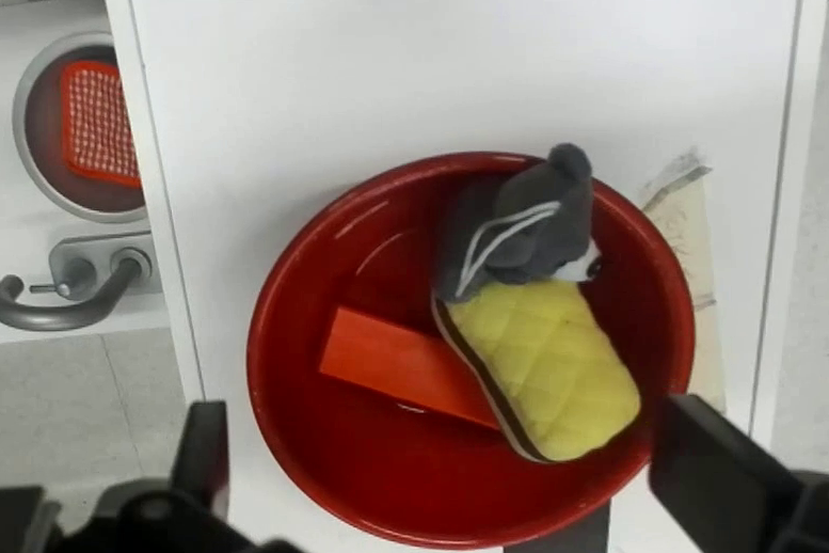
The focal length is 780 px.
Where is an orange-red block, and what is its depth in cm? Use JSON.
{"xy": [389, 362], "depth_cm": 31.9}
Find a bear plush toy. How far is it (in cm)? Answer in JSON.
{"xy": [528, 223], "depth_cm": 23.6}
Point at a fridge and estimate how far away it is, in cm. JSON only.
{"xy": [283, 78], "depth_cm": 30.1}
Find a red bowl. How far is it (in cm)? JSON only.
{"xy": [368, 473], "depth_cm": 33.3}
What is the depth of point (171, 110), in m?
0.309
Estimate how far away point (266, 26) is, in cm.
29.4
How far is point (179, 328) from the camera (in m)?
0.344
